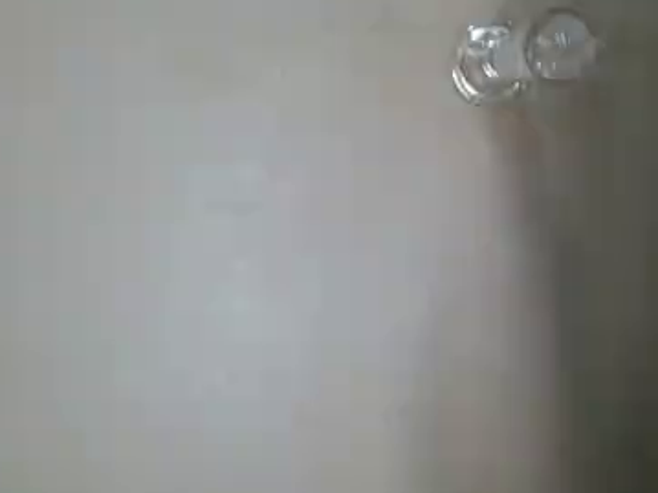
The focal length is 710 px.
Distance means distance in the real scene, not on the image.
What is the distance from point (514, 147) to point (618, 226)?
10.5 centimetres

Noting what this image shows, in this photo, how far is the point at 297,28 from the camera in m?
0.541

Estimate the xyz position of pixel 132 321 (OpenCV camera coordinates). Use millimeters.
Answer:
(-162, 63, 602)

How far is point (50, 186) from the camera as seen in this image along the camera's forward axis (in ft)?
1.917

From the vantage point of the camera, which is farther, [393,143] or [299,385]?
[299,385]

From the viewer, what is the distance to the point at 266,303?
0.588 meters

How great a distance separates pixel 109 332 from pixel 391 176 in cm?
26.9

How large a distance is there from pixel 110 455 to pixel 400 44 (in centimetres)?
42.6

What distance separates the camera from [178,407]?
61.5 cm

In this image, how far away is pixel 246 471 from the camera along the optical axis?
623mm

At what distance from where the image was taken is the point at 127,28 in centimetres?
55.2

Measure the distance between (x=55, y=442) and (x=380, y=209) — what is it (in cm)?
35.3

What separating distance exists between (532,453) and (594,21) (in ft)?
1.159

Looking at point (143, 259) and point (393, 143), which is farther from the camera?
point (143, 259)

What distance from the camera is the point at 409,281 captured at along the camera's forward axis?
1.877 ft

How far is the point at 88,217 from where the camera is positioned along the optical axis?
587mm

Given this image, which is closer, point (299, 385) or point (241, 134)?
point (241, 134)

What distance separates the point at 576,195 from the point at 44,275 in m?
0.434

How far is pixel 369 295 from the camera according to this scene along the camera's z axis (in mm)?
578

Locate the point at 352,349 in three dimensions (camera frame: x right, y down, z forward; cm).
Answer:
(2.0, 8.6, 58.9)

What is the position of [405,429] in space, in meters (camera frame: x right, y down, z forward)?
(0.066, 0.158, 0.600)
